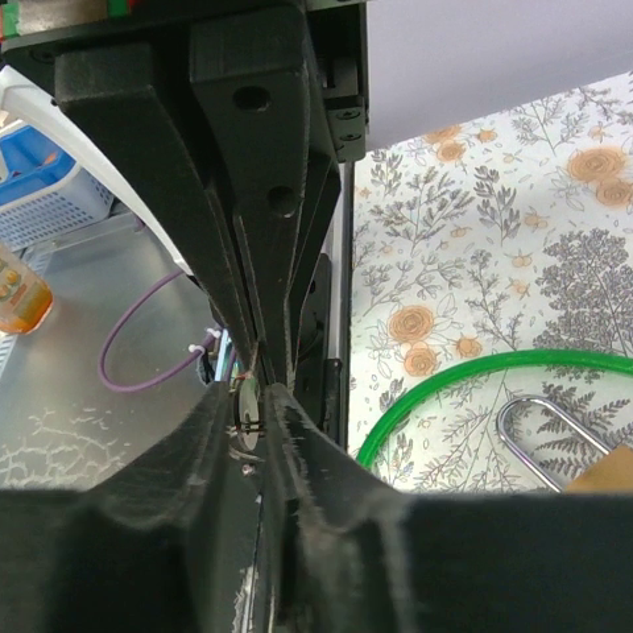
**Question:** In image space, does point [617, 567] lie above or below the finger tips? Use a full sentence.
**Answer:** Point [617, 567] appears below the finger tips in the camera image.

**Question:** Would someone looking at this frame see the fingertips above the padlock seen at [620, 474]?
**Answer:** Yes.

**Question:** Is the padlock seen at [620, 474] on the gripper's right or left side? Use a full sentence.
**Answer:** With respect to the fingers, the padlock seen at [620, 474] is located on the right.

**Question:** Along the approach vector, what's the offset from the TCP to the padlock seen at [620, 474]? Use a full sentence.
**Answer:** Only counting the approach direction, the padlock seen at [620, 474] is forward of the fingertip plane by 0.069 m.

